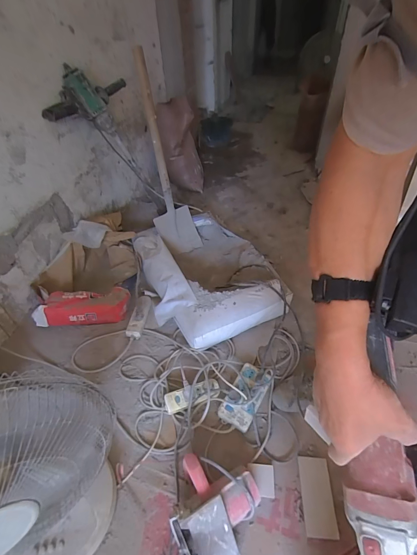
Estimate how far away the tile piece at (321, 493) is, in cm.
71.0
